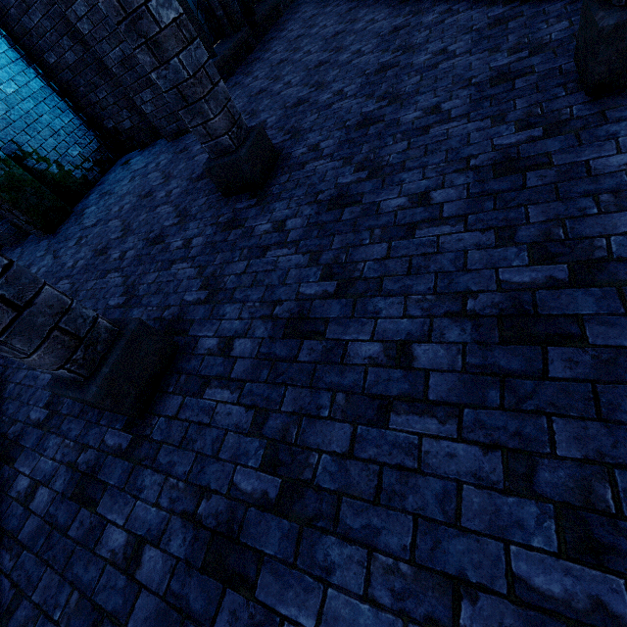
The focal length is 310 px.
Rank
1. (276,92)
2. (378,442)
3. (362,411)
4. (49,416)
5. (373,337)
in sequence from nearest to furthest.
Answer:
(378,442) → (362,411) → (373,337) → (49,416) → (276,92)

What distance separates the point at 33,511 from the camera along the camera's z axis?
2.58m

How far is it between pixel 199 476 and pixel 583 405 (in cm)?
223

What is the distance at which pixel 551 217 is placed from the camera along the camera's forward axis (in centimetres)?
208

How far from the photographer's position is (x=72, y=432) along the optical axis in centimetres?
296

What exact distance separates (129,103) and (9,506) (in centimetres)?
878

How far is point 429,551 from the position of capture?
4.59ft

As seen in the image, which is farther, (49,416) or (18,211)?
(18,211)

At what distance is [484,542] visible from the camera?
52.8 inches

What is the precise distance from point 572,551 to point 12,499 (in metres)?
4.07

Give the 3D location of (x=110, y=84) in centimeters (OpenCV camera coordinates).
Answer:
(-487, -548, 752)

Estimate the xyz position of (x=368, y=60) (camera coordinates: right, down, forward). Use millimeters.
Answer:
(912, -4172, 5164)

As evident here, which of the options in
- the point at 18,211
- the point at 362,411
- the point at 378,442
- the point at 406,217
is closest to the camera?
the point at 378,442

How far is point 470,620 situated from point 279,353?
1733 mm

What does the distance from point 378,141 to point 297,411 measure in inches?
123

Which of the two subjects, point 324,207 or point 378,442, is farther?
point 324,207

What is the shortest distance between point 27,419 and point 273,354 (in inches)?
121

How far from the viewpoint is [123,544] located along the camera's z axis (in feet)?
6.77

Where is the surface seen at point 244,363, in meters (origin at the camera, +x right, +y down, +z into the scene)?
(-0.55, 0.40, 2.52)

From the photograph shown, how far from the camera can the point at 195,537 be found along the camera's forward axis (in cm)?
189

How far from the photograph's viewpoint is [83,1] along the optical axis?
18.9ft

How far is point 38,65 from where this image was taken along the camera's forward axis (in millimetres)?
7551

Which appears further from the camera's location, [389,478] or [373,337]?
[373,337]
